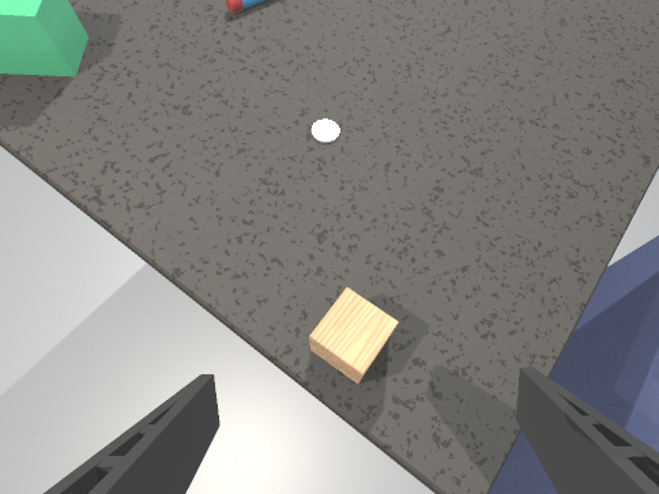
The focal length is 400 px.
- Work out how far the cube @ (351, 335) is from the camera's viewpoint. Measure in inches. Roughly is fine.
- Estimated at 8 inches.
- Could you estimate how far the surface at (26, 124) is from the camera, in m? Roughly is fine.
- I'd estimate 0.32 meters.
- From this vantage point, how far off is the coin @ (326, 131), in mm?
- It's about 324 millimeters away.
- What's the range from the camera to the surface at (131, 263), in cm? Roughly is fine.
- The surface at (131, 263) sits about 124 centimeters away.
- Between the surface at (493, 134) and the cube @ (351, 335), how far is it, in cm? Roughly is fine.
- Roughly 22 centimeters in a straight line.
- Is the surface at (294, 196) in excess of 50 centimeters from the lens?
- No
